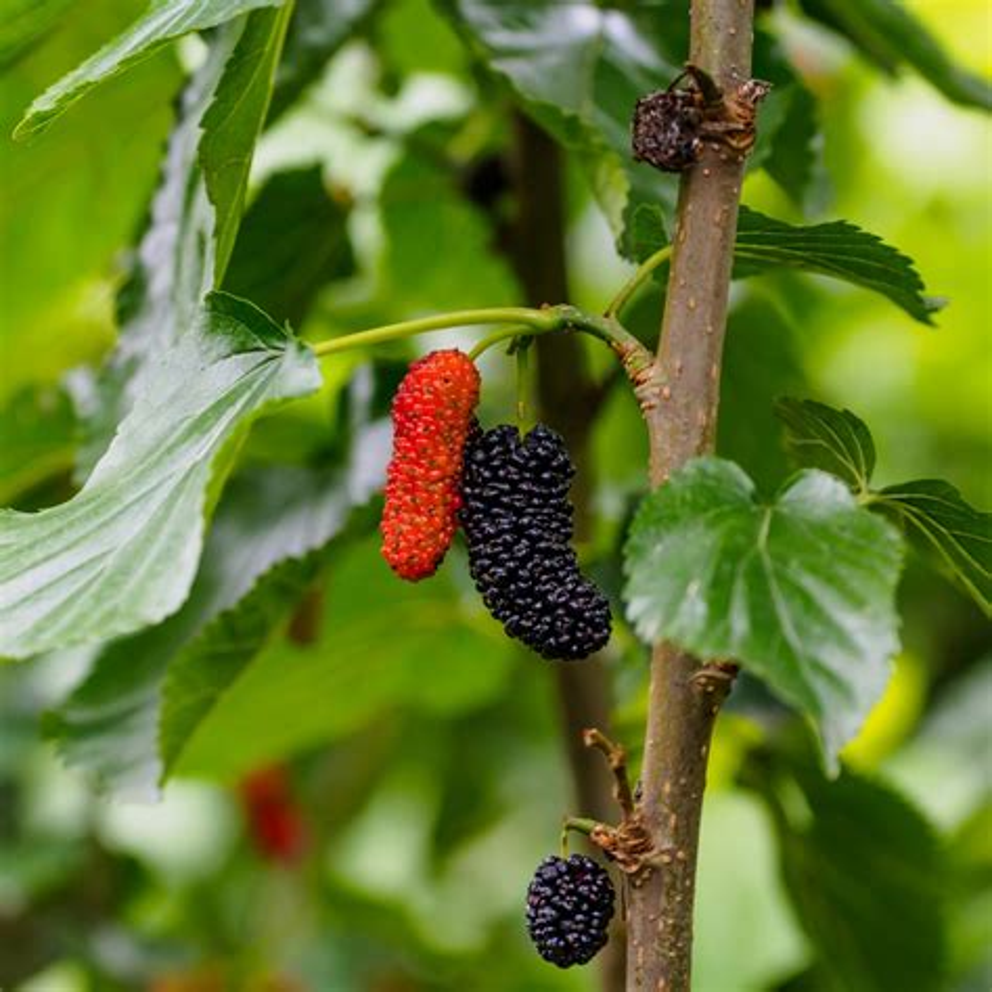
* **spatial distance the black mulberry at (528, 543) to the cluster of berries at (488, 509) (cm):** 0.7
* **the sunlit leaf at (771, 587) depth (from camera) (cm):** 31.0
* **proximity winner the spot at pixel (530, 63) vs the unripe red mulberry at (427, 461):** unripe red mulberry at (427, 461)
* **distance to the spot at pixel (319, 248) minus distance to the black mulberry at (528, 543) (cm):** 17.5
